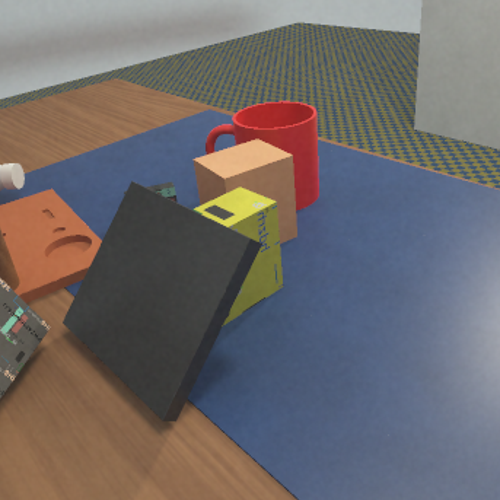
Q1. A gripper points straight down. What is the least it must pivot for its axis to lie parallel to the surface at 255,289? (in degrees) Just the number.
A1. 0

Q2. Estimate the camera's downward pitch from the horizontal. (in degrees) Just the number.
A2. 32

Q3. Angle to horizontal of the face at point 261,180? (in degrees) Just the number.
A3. 90

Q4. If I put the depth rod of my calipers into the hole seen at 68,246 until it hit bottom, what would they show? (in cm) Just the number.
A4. 0.8

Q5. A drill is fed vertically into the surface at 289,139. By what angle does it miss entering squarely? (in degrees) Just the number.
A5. 90

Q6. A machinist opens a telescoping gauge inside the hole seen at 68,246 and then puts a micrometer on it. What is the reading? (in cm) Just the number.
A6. 4.4

